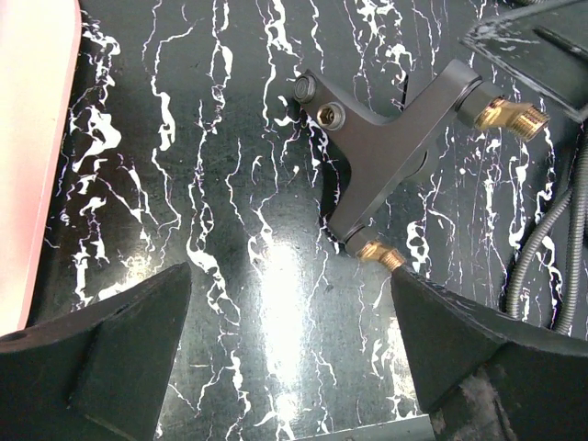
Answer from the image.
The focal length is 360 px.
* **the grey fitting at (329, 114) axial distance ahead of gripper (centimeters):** 18.9
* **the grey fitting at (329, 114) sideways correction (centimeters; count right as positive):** 3.0
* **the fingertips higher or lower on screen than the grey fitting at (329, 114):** lower
